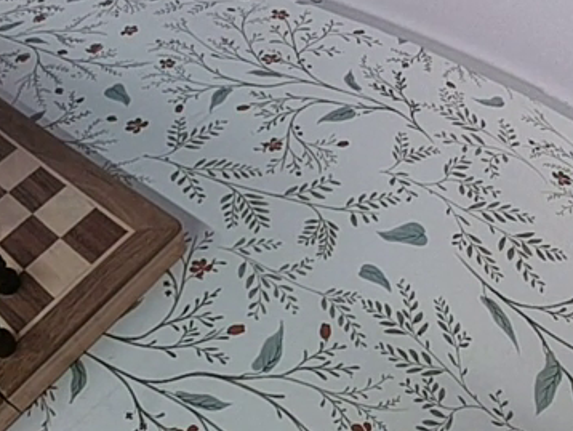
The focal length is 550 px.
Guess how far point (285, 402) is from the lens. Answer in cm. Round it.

It's 28 cm away.

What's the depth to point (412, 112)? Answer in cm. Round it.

The camera is 42 cm from point (412, 112).

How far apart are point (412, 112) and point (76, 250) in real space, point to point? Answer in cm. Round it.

~27 cm

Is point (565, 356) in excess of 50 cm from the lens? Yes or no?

no

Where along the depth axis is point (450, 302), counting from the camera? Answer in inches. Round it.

Roughly 12 in.

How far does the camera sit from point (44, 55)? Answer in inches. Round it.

That's 18 in.

